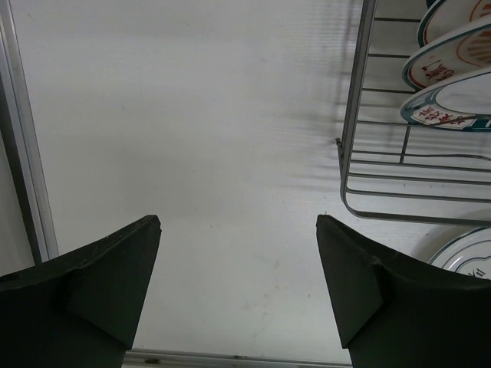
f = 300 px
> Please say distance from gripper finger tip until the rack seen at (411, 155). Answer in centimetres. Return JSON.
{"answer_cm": 26}
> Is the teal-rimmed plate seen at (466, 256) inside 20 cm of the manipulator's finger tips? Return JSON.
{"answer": false}
